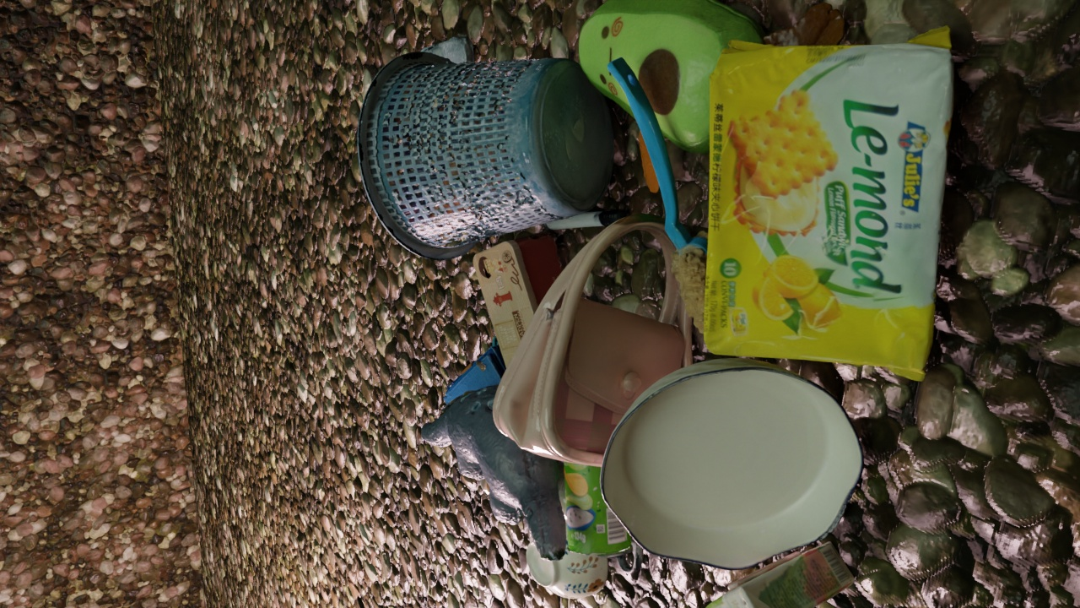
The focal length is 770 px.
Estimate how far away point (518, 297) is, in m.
0.86
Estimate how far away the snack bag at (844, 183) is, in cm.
56.3
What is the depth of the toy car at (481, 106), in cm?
96.1
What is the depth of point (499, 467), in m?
0.85
